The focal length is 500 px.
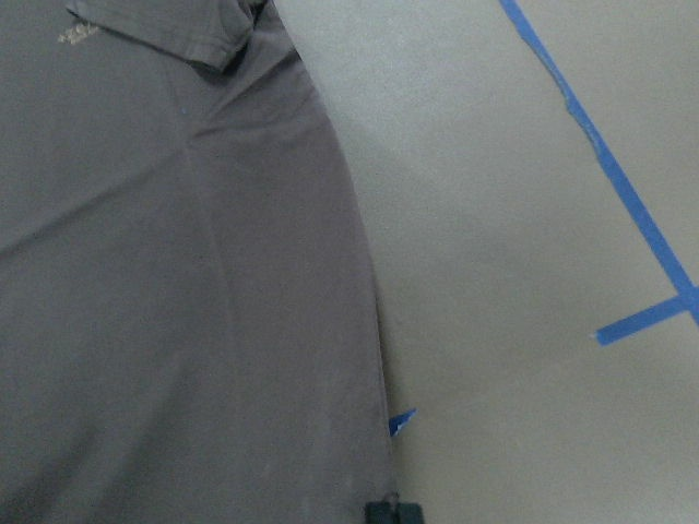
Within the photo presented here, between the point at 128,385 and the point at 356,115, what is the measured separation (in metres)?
0.234

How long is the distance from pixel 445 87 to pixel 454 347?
0.581 ft

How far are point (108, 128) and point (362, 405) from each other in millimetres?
268

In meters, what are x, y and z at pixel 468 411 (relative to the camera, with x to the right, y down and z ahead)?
(0.071, 0.091, 0.305)

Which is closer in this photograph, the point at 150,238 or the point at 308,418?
the point at 308,418

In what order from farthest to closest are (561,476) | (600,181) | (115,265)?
(115,265), (600,181), (561,476)

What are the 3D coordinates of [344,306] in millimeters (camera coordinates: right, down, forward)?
(-4, 29, 322)

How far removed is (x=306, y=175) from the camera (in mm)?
349

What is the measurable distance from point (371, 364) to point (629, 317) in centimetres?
15.5

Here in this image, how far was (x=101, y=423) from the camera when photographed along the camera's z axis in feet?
1.023

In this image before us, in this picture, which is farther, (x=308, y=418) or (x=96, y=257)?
(x=96, y=257)

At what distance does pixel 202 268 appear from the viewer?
1.092 ft

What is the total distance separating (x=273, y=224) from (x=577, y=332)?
0.202 metres

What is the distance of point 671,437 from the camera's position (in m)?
0.283

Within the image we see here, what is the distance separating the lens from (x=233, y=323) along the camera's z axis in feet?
1.046

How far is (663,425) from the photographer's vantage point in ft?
0.934

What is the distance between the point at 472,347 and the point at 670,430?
0.116 meters

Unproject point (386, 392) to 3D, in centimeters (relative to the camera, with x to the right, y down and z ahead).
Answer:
(2.2, 8.2, 31.3)

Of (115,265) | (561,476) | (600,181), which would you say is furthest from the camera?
(115,265)

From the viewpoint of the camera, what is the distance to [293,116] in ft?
1.179

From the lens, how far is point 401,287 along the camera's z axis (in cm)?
32.6

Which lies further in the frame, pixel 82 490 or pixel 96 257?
pixel 96 257

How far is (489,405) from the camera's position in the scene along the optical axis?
0.996 ft
